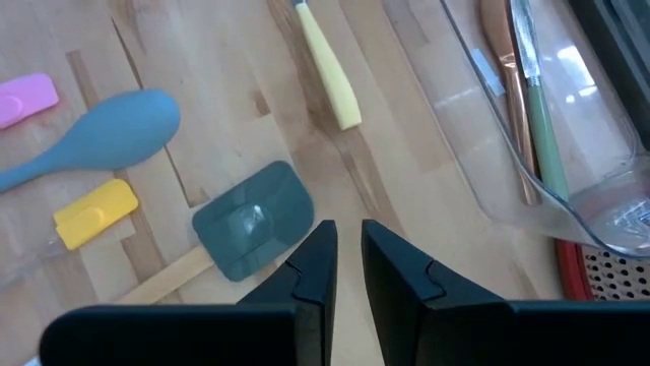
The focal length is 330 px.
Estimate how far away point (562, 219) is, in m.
0.25
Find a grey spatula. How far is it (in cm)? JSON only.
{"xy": [255, 221], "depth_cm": 24.5}
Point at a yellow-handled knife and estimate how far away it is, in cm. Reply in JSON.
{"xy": [327, 69], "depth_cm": 25.7}
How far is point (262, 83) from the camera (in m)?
0.27
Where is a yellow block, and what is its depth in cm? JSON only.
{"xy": [94, 212], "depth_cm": 24.3}
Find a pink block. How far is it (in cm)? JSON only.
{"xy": [27, 98], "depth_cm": 25.1}
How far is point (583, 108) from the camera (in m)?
0.27
